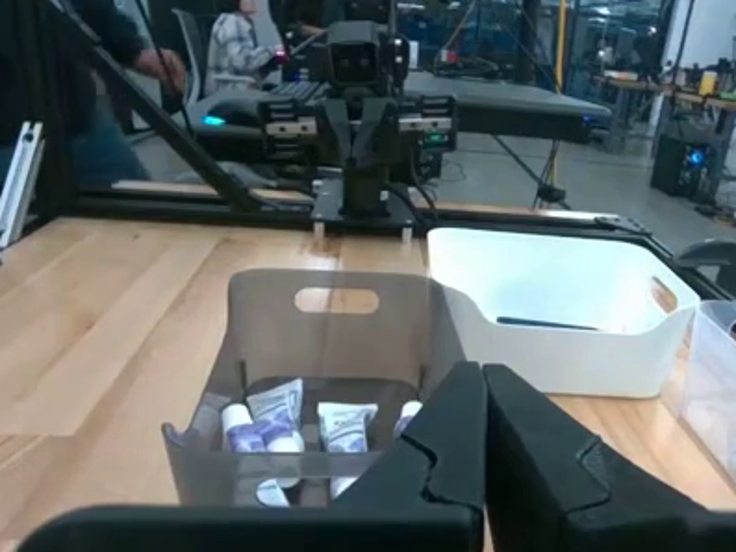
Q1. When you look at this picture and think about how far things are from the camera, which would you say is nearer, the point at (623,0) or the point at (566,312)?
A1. the point at (566,312)

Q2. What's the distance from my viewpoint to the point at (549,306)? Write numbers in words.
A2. fifty-four centimetres

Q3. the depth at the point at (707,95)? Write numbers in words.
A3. four hundred forty-two centimetres

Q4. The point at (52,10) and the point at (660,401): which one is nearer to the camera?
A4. the point at (660,401)

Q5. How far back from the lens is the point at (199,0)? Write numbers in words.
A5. four hundred forty-one centimetres

